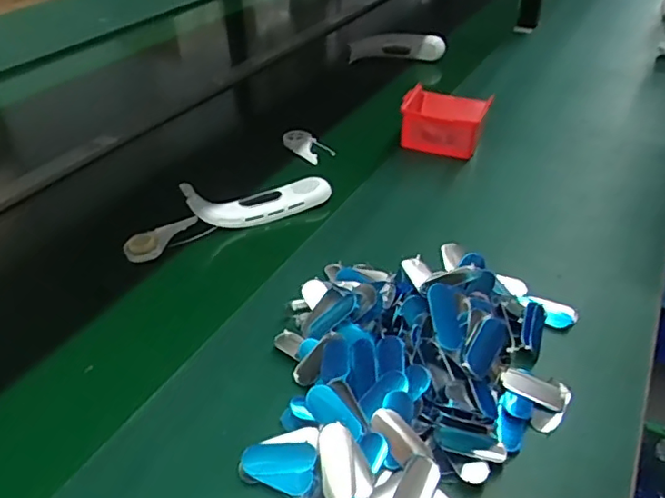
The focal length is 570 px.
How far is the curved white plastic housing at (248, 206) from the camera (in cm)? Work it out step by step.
Edge pixels: (185, 202), (331, 195)
Actual span ≈ 19.0 cm
Span in the image = √((331 - 185)² + (202 - 195)²) = 146 px
Depth = focal length × actual span / span in the image = 570 × 19.0 / 146 = 74.2 cm
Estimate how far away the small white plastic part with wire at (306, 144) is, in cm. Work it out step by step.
Edge pixels: (294, 129), (333, 157)
Actual span ≈ 7.4 cm
Span in the image = √((333 - 294)² + (157 - 129)²) = 48 px
Depth = focal length × actual span / span in the image = 570 × 7.4 / 48 = 87.9 cm
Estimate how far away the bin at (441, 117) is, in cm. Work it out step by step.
Edge pixels: (400, 110), (483, 124)
Actual span ≈ 13.3 cm
Span in the image = √((483 - 400)² + (124 - 110)²) = 84 px
Depth = focal length × actual span / span in the image = 570 × 13.3 / 84 = 90.2 cm
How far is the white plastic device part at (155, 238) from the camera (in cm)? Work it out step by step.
Edge pixels: (123, 245), (197, 221)
Actual span ≈ 9.5 cm
Span in the image = √((197 - 123)² + (245 - 221)²) = 78 px
Depth = focal length × actual span / span in the image = 570 × 9.5 / 78 = 69.4 cm
